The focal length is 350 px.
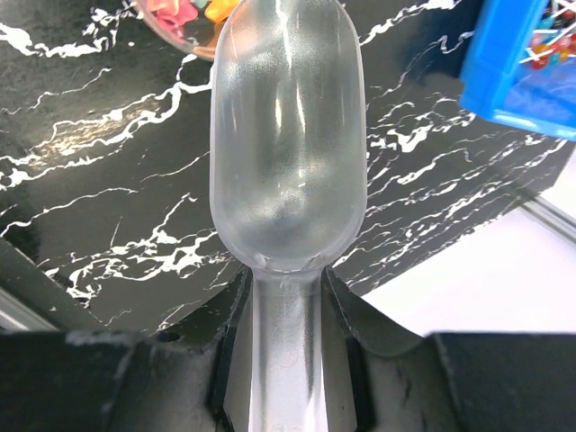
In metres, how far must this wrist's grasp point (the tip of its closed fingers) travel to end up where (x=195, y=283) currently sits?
0.222

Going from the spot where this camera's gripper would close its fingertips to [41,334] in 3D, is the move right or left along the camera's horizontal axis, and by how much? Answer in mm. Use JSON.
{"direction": "left", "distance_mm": 23}

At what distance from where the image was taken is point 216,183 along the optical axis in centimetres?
12.6

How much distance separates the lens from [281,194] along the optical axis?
0.119 meters

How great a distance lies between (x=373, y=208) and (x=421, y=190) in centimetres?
7.3

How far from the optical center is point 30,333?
34 millimetres

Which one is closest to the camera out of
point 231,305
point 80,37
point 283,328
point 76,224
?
point 231,305

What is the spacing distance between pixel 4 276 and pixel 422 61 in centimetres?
37.2

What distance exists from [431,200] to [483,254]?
0.229 m

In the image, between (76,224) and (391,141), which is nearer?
(76,224)

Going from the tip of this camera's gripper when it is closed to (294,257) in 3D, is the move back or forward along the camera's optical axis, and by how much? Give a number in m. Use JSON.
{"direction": "back", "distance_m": 0.029}

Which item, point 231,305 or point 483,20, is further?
point 483,20

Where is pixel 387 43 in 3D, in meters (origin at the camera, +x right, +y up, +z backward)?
(0.075, 0.138, -0.275)

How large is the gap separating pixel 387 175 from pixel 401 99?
0.287 ft

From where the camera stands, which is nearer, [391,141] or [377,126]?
[377,126]

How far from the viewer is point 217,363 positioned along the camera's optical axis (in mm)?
63

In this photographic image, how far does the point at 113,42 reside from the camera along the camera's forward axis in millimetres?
192

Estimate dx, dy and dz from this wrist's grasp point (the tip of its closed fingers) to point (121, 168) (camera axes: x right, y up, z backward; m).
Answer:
(-0.115, 0.054, -0.090)

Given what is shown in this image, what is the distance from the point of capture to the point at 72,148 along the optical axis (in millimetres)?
216

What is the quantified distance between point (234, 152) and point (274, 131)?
0.052 feet

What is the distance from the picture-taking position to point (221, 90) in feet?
0.408

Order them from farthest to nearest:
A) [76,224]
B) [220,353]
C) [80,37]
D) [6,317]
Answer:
1. [6,317]
2. [76,224]
3. [80,37]
4. [220,353]

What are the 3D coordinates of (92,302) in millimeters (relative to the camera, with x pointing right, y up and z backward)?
(-172, -71, -301)

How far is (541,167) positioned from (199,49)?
1.866 ft

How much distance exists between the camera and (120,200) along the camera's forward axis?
0.253 m

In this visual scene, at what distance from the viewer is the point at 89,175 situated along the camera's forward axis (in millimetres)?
232

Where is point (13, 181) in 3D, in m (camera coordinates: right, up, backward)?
(-0.169, 0.024, -0.213)
